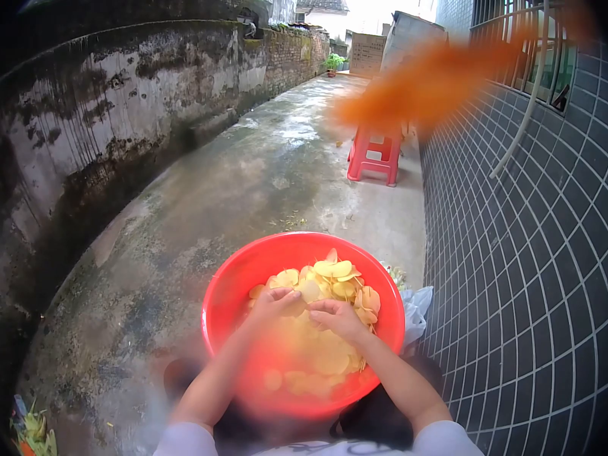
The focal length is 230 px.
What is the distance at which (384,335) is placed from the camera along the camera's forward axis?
22.10 inches

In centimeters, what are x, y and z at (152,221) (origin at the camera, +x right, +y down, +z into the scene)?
(-101.4, -4.9, 133.1)

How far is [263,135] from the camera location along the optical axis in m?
2.354

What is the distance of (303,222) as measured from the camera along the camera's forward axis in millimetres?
1403

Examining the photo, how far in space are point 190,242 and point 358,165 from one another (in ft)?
4.216

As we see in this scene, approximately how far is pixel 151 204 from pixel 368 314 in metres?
1.597

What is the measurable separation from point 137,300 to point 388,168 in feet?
6.113

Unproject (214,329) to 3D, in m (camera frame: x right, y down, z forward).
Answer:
(-0.224, 0.254, 0.517)

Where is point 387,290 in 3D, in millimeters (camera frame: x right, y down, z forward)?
(240, 177, 622)

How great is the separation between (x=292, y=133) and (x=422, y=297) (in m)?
2.129

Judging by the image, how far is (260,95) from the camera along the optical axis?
10.145ft

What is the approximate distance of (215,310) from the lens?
55.4 cm

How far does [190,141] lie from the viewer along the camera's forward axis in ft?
6.326

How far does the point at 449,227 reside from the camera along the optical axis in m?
0.964

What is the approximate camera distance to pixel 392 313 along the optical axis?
1.884ft

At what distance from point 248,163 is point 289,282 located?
55.99 inches

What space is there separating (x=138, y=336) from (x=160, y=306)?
0.623 ft

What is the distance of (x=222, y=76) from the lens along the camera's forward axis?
6.885 ft
